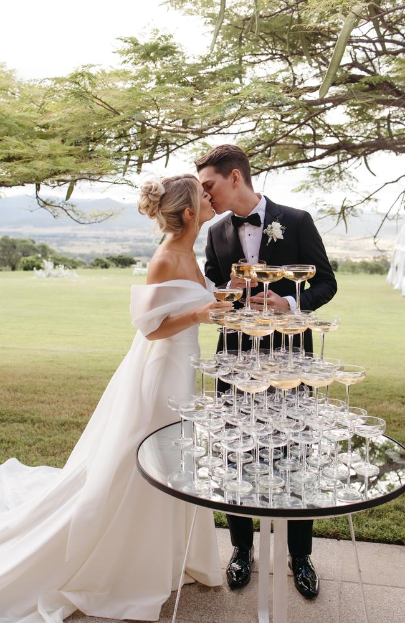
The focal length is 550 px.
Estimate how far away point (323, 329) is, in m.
1.771
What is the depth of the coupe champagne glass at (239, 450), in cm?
163.8
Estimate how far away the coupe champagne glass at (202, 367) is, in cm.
198.4
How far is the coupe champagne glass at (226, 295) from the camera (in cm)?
194.6
